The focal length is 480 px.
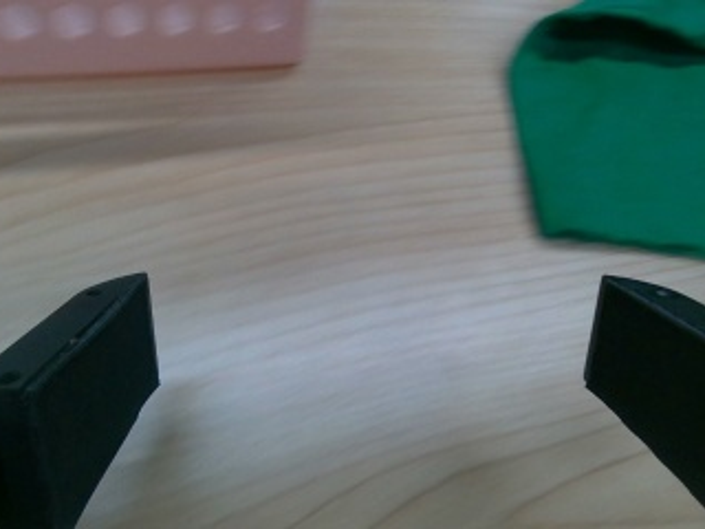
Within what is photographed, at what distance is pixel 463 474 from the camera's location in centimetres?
11.3

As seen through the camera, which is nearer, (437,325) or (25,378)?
(25,378)

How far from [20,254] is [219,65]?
0.293 ft

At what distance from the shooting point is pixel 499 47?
0.205m

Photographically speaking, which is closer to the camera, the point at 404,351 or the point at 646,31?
the point at 404,351

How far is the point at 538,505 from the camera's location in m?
0.112

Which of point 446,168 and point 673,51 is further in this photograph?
point 673,51

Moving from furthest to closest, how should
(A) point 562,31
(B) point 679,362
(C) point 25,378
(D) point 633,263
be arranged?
(A) point 562,31, (D) point 633,263, (B) point 679,362, (C) point 25,378

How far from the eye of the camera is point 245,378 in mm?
117

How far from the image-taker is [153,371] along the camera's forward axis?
0.089 m

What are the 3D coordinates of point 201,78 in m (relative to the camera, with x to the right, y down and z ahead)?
(-0.054, -0.066, 0.167)

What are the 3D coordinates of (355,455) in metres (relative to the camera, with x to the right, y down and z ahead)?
(0.001, 0.044, 0.111)

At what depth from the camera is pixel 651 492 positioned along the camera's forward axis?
11.8 centimetres

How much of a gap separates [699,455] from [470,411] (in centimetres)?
5.4

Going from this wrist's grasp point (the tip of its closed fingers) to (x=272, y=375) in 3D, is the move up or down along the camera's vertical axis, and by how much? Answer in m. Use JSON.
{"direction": "down", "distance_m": 0.021}

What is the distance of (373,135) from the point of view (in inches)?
6.56

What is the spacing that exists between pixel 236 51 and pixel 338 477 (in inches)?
5.40

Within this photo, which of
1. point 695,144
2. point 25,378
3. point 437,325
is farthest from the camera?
point 695,144

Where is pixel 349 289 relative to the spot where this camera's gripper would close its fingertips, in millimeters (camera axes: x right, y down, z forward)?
(-5, 1, 21)

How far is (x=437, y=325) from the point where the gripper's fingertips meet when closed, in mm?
29

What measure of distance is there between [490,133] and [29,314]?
0.515 ft

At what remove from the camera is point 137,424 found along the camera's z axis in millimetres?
107

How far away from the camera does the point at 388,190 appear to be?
0.155 m

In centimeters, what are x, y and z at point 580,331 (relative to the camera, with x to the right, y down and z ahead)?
(6.5, 1.9, 13.9)

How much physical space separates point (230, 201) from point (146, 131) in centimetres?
4.0

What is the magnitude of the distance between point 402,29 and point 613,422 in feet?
0.539

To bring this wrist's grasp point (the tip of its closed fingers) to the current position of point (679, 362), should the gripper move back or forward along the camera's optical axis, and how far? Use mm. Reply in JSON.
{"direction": "back", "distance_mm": 37}
